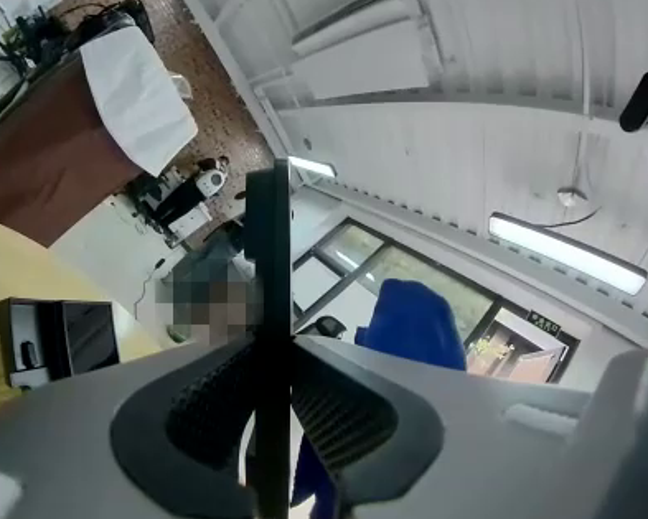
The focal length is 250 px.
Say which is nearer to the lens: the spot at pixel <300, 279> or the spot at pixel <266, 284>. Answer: spot at pixel <266, 284>
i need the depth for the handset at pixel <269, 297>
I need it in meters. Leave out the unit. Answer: 0.10
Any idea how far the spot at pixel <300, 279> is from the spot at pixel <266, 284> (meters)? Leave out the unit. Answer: 3.79
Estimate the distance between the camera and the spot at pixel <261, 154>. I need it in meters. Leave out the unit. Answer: 4.27
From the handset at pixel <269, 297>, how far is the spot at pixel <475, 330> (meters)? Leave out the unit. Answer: 3.00
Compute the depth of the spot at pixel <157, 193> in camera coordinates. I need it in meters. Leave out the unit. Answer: 2.89
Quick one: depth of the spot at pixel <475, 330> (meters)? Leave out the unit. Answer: 2.52
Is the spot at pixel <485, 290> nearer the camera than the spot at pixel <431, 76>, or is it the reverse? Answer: spot at pixel <431, 76>
